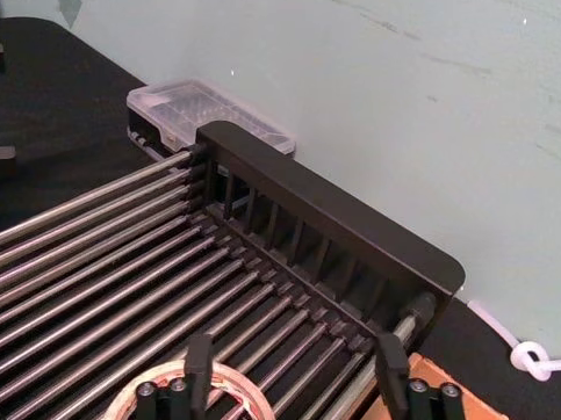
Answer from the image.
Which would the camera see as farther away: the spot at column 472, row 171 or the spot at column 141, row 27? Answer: The spot at column 141, row 27
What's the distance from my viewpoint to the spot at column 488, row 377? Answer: 12.5 inches
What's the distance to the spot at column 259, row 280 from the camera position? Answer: 13.5 inches
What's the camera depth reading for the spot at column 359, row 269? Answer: 11.9 inches
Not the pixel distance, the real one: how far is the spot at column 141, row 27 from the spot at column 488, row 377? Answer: 20.3 inches
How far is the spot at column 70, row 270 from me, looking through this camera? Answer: 12.2 inches
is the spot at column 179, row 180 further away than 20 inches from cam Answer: No
